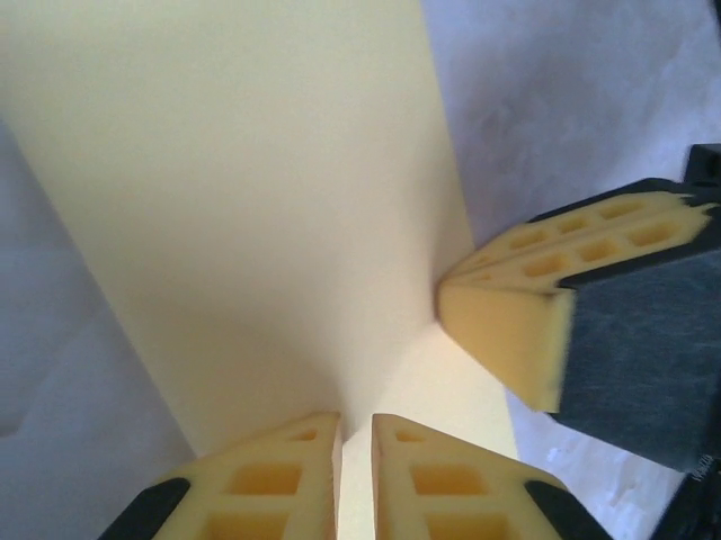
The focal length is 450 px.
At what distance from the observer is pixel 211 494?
2.40 inches

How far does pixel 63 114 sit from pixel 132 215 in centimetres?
1.8

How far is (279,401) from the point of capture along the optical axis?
3.96 inches

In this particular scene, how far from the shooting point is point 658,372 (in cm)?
9.4

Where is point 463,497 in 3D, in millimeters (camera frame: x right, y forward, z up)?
(15, 60, -31)

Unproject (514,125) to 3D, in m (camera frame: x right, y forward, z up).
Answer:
(0.051, 0.139, 0.047)

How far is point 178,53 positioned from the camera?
7.8cm

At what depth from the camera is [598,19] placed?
16.0 centimetres

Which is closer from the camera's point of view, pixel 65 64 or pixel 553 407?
pixel 65 64

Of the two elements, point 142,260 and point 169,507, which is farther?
point 142,260

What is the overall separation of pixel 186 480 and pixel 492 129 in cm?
12.0

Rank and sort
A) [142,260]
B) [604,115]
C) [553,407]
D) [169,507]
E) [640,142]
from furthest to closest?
[640,142]
[604,115]
[553,407]
[142,260]
[169,507]

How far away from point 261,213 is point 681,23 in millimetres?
229

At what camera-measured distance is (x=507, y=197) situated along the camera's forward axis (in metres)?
0.141

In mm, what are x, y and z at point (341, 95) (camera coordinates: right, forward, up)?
(-3, 99, 40)

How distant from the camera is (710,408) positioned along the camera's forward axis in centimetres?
9.4

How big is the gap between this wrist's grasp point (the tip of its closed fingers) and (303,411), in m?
0.017

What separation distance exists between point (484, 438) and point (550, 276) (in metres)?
0.076

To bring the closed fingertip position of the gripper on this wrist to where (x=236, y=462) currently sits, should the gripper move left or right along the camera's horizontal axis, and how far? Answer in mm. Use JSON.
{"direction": "left", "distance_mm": 19}

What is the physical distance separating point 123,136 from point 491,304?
0.280 ft

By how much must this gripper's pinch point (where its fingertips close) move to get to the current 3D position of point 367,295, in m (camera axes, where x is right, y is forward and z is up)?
(0.003, 0.018, 0.029)

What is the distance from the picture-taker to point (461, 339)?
121 mm

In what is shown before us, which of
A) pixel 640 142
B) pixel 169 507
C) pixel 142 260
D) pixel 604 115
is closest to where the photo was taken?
pixel 169 507

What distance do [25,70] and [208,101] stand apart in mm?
28

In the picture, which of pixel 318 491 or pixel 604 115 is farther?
pixel 604 115

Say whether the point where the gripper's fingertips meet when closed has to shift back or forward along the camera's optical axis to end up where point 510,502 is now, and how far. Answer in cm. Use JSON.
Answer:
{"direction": "back", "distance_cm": 3.4}

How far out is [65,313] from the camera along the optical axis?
0.240ft
